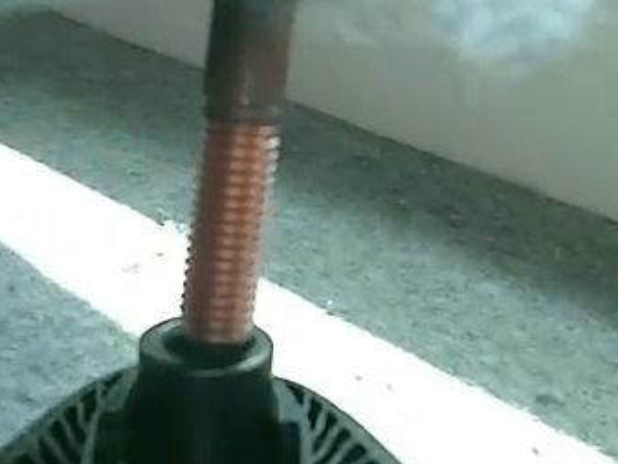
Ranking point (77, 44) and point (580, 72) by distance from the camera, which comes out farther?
Point (77, 44).
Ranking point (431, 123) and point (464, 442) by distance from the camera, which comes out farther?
Point (431, 123).
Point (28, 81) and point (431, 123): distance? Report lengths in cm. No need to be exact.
27 cm.
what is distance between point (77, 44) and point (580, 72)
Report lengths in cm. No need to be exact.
37 cm.
